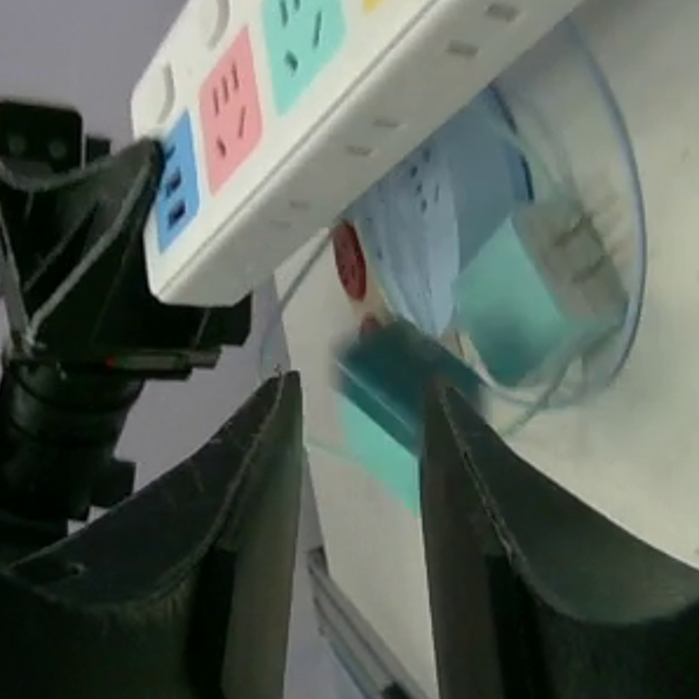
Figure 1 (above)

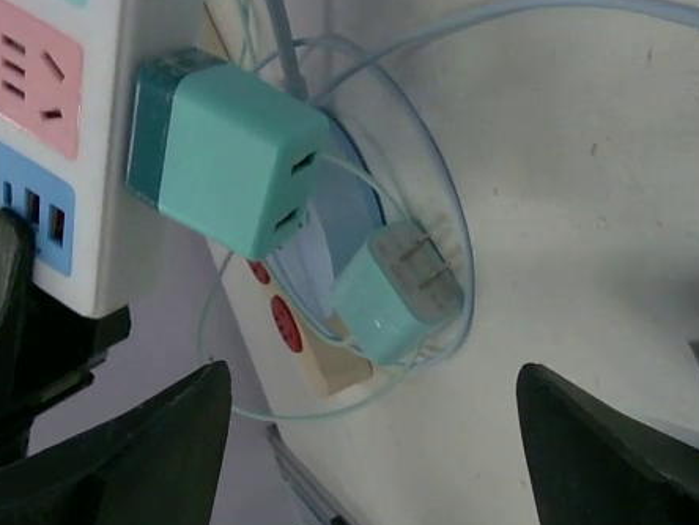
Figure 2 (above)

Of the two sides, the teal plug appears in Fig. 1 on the right.
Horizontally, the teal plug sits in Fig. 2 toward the left.
